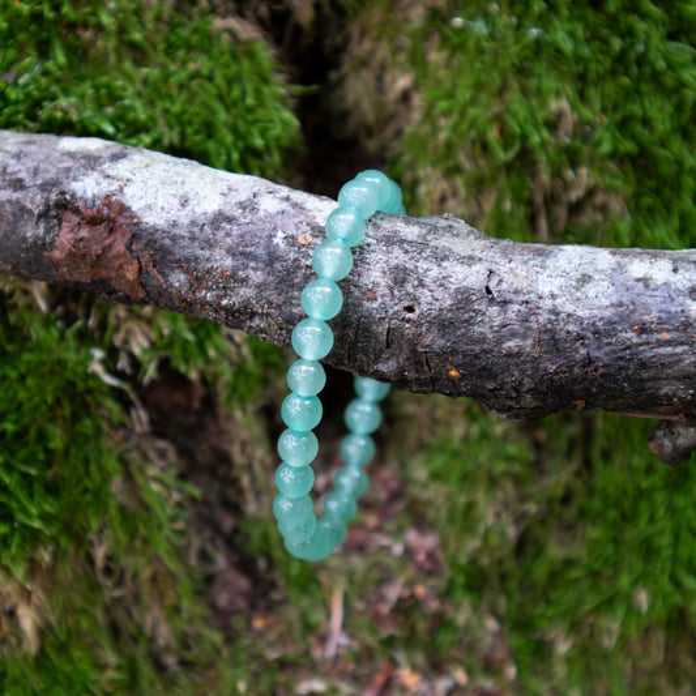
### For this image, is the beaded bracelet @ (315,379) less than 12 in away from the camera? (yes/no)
yes

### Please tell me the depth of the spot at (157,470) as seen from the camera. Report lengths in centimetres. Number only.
20.9

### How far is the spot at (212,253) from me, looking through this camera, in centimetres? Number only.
15.8

